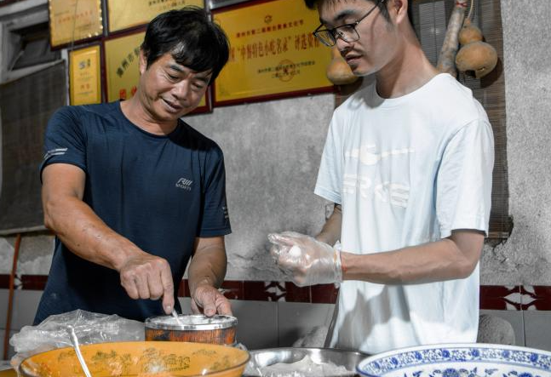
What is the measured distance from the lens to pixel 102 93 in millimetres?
3847

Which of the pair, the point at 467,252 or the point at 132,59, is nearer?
the point at 467,252

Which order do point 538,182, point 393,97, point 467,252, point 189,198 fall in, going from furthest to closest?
point 538,182
point 189,198
point 393,97
point 467,252

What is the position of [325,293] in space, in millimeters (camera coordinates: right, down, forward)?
(240, 503, 3100)

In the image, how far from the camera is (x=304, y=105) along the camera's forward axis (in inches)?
126

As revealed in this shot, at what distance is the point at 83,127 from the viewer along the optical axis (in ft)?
6.62

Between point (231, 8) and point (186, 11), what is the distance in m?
1.42

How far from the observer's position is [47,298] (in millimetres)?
1976

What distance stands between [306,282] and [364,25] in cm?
71

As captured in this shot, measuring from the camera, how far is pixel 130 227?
2045 mm

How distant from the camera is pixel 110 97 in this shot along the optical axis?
3800mm

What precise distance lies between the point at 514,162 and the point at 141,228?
1.57 m

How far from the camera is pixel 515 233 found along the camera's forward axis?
2687 millimetres

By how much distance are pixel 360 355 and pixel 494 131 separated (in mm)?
1629

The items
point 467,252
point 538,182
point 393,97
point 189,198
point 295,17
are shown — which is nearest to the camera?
point 467,252

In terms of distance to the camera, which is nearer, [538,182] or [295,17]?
[538,182]

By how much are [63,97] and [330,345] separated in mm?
2785

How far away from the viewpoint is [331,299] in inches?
121

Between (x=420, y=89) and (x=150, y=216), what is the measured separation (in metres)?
0.94

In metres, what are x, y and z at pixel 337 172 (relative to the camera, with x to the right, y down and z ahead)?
(0.19, -0.05, 1.99)

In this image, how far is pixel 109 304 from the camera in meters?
1.98

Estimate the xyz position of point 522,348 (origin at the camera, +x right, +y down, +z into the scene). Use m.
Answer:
(0.47, 0.30, 1.24)

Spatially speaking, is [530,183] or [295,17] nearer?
[530,183]
